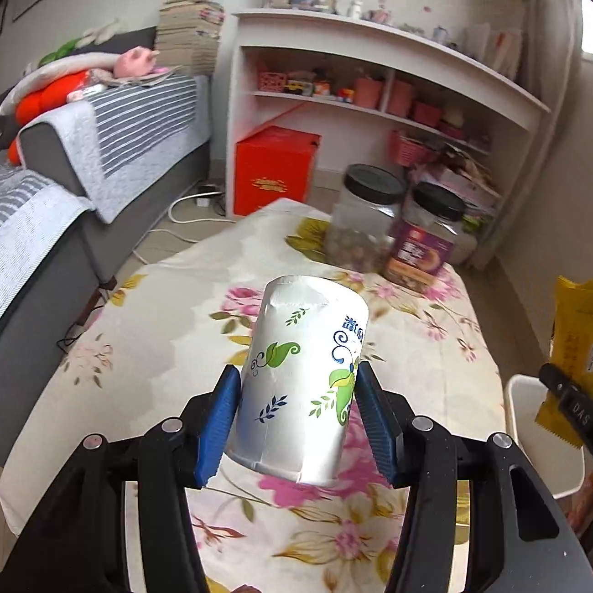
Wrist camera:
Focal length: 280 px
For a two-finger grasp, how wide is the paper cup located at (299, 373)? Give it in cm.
About 4.3 cm, judging by the image.
